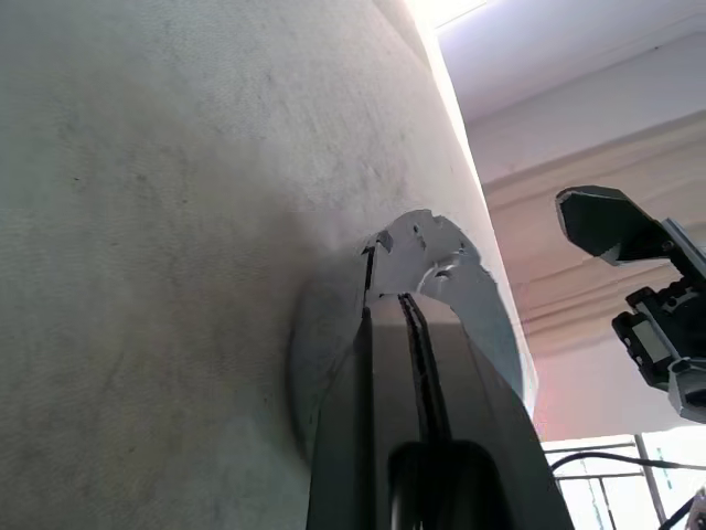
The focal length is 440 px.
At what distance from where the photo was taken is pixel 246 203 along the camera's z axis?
0.117 meters

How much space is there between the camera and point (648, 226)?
0.203 m

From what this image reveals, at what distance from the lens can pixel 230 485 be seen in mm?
89

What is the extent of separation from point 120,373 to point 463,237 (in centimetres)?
13.9

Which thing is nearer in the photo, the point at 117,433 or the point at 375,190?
the point at 117,433

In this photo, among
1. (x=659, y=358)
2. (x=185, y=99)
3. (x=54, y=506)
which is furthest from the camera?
(x=659, y=358)

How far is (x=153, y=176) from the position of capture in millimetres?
91

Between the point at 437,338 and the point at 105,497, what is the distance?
0.193 ft

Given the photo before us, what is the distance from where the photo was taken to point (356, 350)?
75 millimetres

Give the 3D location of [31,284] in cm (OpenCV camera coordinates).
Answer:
(-4.8, 0.2, 6.5)

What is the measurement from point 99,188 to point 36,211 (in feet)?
0.043

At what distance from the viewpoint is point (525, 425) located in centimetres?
6.3

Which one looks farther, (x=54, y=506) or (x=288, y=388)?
(x=288, y=388)

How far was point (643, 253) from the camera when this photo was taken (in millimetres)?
208

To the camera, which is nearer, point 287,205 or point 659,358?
point 287,205

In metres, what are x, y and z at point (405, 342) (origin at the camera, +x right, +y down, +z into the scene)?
(0.009, 0.013, 0.073)

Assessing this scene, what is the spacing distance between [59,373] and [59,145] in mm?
39

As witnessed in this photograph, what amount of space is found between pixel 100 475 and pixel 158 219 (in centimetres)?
4.8

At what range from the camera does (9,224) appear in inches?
2.51

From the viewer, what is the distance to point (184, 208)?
97 millimetres

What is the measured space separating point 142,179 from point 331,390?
5.8 cm

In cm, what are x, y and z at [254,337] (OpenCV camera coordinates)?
(-2.4, 1.7, 10.7)

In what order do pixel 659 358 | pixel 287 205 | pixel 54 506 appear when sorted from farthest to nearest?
pixel 659 358, pixel 287 205, pixel 54 506
